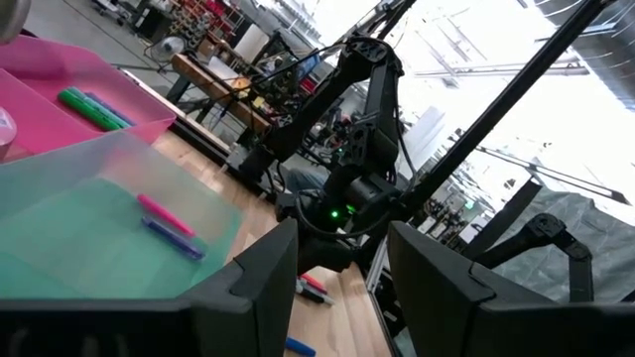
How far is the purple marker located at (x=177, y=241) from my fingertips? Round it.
I'd put it at 14 inches.
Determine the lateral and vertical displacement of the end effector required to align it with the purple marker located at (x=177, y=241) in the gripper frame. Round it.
Shift 7 inches to the left and 6 inches down.
